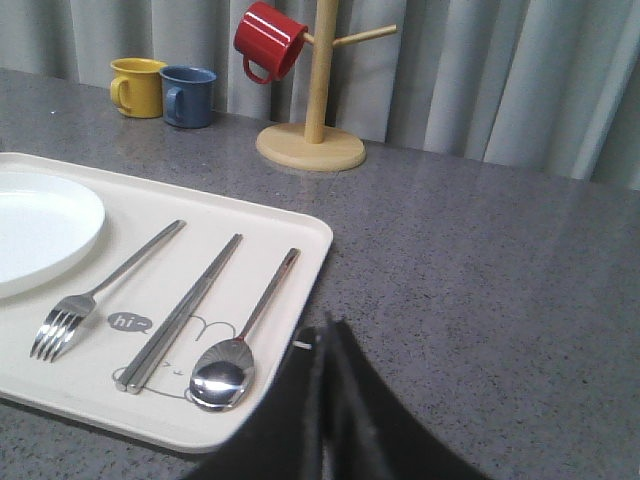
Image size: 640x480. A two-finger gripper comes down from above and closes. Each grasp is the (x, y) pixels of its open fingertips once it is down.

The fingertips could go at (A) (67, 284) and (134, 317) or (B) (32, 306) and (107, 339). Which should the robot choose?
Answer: B

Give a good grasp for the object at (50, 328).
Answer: [[38, 317], [99, 331]]

